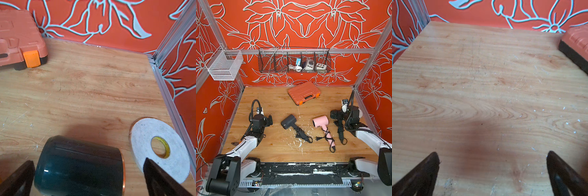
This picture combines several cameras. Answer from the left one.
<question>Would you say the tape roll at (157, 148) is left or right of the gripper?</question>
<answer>Right</answer>
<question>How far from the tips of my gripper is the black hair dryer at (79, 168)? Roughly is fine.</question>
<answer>6 cm</answer>
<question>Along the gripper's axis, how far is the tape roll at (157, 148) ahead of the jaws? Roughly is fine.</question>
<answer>12 cm</answer>
